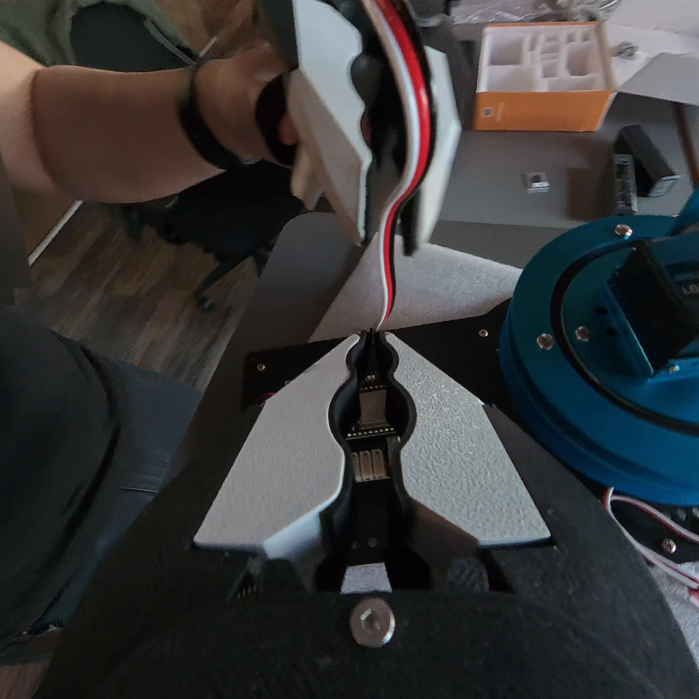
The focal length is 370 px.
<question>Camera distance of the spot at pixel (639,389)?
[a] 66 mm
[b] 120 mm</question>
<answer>[b]</answer>
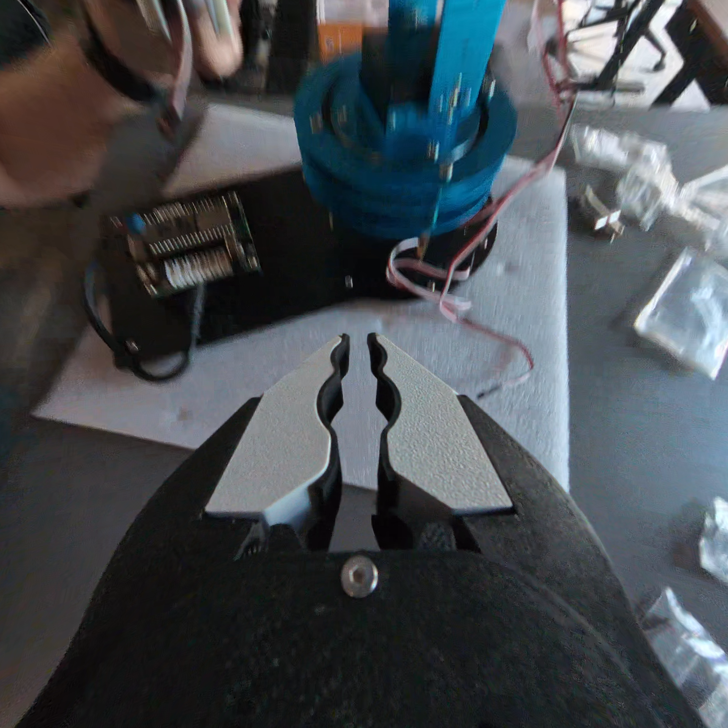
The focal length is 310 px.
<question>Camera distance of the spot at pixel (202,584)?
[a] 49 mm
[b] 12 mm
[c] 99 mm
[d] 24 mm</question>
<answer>[a]</answer>
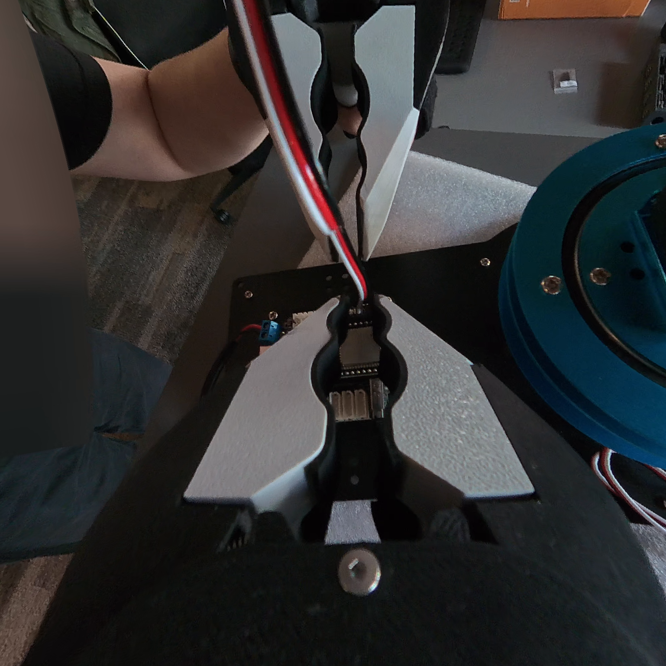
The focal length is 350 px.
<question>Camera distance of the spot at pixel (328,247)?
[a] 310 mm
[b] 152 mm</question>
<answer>[b]</answer>
